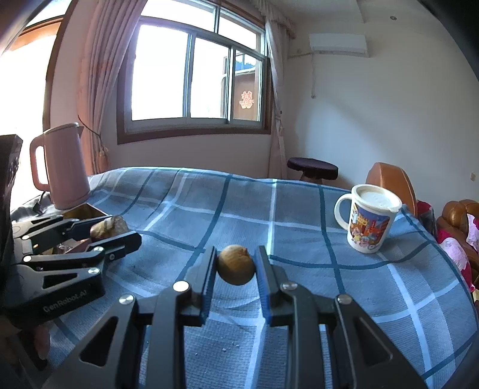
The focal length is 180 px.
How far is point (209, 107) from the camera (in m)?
1.604
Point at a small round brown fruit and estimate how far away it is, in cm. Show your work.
Position in the image: (235, 266)
Edges: (218, 274), (250, 257)
Size in the image = sqrt((250 - 218)^2 + (274 - 257)^2) = 36 px
Real size ≈ 2.2 cm
Distance from the camera = focal length * real size / size in the image = 180 * 2.2 / 36 = 11.0 cm
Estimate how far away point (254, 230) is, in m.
0.312
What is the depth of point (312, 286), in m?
0.197
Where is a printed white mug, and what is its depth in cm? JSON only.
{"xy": [374, 206], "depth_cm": 21.3}
